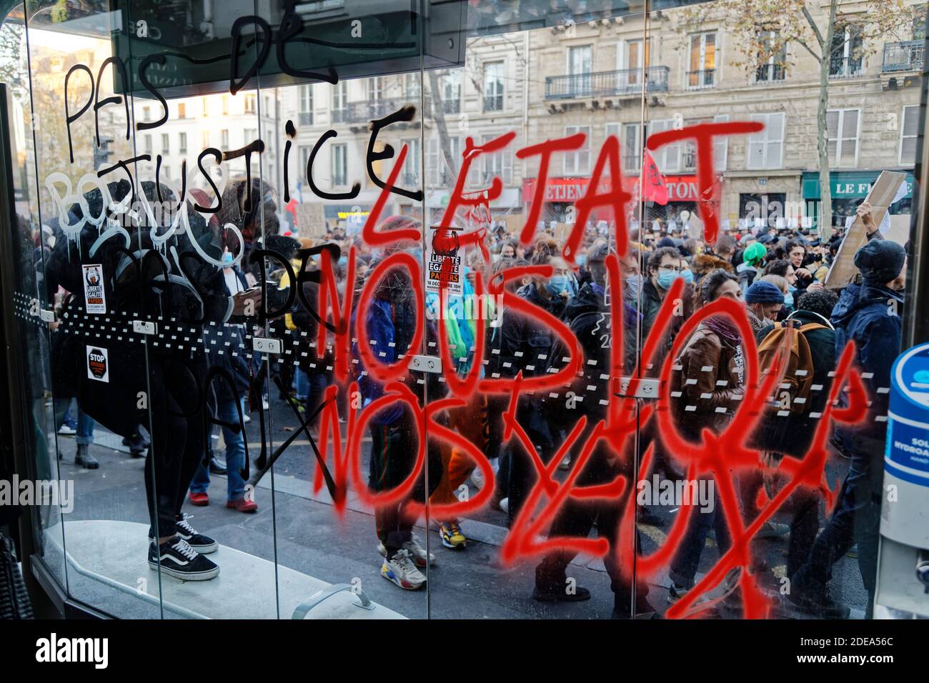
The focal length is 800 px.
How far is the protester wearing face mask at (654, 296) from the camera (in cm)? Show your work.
Opposite edges: (675, 247), (668, 345)
Physical size ≈ 34.5 cm
Size in the image = √((675 − 668)² + (345 − 247)²) = 98 px
Depth = focal length × physical size / size in the image = 800 × 34.5 / 98 = 281.6 cm
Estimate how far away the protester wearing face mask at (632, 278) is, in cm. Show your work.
Opposite edges: (632, 248), (636, 308)
Physical size ≈ 21.2 cm
Size in the image = √((636 − 632)² + (308 − 248)²) = 60 px
Depth = focal length × physical size / size in the image = 800 × 21.2 / 60 = 282.7 cm
